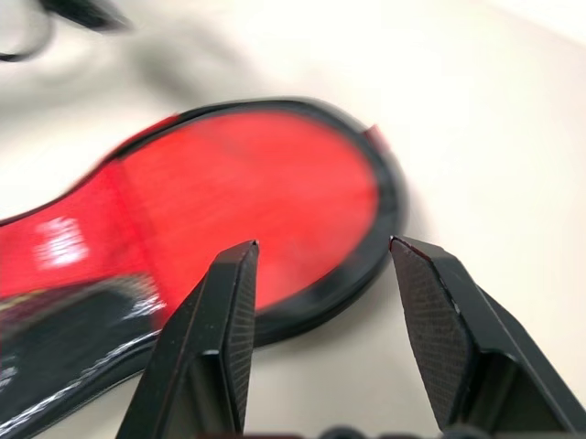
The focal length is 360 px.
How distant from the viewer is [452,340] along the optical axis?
0.215ft

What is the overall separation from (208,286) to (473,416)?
0.055 meters

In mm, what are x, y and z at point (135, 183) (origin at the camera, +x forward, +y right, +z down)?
(223, -95, -22)

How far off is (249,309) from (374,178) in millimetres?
158

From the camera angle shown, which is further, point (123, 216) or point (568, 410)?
point (123, 216)

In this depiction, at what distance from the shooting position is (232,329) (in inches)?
2.55

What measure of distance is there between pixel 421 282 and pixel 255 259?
1.73 inches

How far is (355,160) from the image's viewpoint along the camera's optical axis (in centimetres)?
22.7

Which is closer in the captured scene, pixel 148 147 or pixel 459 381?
pixel 459 381

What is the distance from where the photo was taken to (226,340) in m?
0.062

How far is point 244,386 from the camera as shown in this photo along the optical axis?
0.244 feet

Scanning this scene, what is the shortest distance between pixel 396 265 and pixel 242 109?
19.6cm

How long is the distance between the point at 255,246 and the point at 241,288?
0.027 meters

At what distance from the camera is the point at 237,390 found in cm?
6.8

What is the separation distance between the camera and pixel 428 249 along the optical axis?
3.38 inches

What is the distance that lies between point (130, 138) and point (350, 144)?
149 mm

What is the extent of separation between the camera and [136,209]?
212 millimetres

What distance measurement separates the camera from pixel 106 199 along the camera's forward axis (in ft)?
0.710

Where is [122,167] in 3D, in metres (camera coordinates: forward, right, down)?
(0.230, -0.106, -0.033)

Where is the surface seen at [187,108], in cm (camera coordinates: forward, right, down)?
(28.9, -8.1, -8.9)
